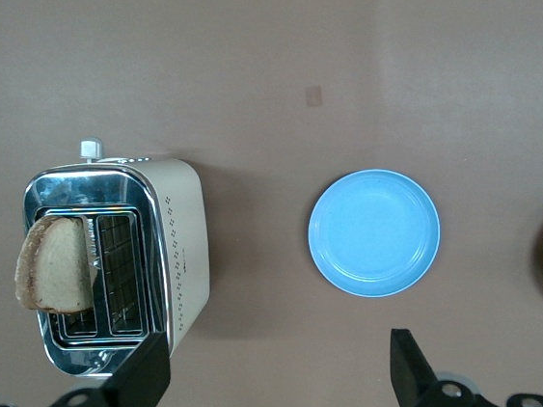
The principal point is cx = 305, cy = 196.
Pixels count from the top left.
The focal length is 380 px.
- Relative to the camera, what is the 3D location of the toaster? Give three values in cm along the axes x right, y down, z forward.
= (-18.0, 1.1, 40.2)
